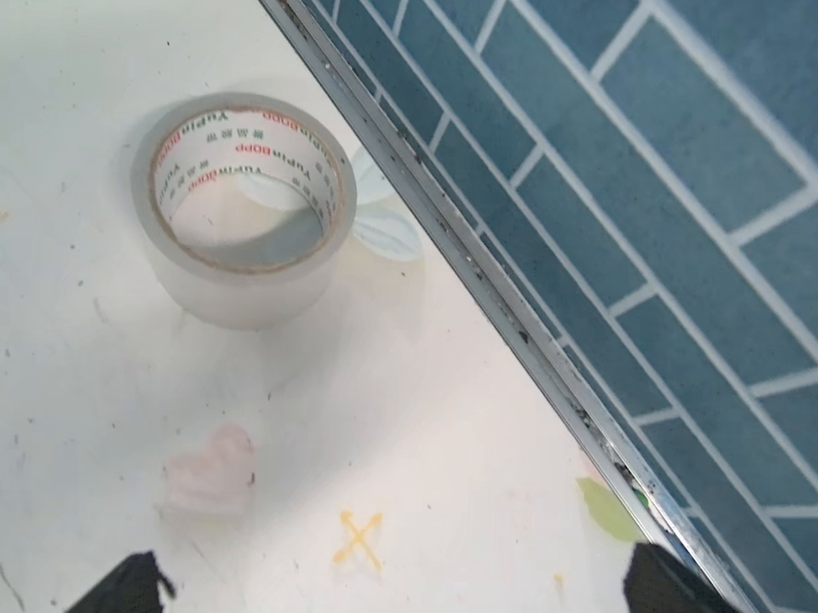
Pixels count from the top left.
Is the tape roll at <246, 205> sitting left or right of the fingertips?
[A] left [B] right
A
how far is the tape roll at <246, 205> in front of gripper along the direction its pointing
[A] 187 mm [B] 333 mm
A
